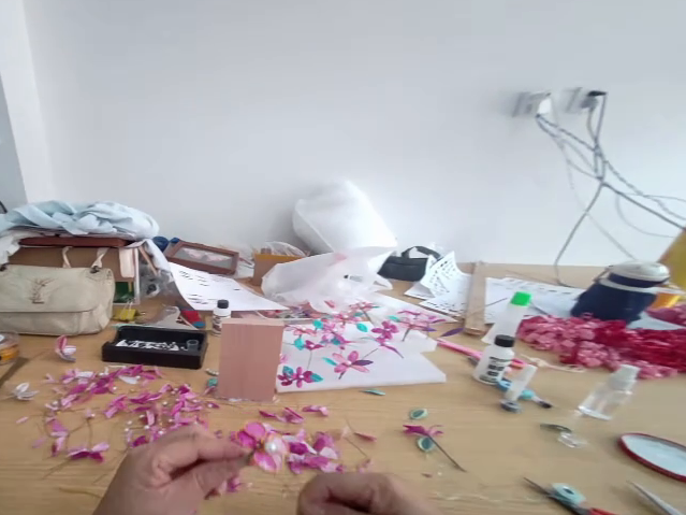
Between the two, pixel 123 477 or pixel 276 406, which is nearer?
pixel 123 477

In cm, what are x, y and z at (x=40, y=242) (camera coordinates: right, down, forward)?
(-56.2, -5.2, 50.1)

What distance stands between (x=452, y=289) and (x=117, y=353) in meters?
0.936

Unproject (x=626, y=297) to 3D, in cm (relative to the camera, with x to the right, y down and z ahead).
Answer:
(53.5, 12.0, 95.7)

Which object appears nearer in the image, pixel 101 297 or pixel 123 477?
pixel 123 477

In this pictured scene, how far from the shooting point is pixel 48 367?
14.58 inches

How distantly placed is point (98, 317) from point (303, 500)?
1.637 feet

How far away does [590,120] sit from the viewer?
1423mm

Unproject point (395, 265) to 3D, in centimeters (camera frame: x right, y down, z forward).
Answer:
(14.7, 3.5, 120.8)

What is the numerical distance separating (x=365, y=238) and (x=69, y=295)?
943mm

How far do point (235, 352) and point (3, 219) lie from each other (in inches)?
21.01

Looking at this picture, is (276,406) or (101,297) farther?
(101,297)

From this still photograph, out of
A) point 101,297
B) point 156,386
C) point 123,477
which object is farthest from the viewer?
point 101,297

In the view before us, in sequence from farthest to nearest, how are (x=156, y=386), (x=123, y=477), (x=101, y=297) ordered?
(x=101, y=297) > (x=156, y=386) > (x=123, y=477)

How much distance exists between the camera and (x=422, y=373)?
57.5 cm

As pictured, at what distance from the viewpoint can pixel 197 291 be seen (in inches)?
26.92

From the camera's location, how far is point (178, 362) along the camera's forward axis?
46.2 centimetres

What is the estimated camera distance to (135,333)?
0.501 meters

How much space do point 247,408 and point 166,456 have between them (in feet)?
0.808

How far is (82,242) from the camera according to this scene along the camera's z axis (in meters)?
0.540

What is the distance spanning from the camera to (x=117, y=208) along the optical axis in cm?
54.3

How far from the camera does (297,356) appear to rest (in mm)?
502

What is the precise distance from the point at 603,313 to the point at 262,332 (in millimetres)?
854
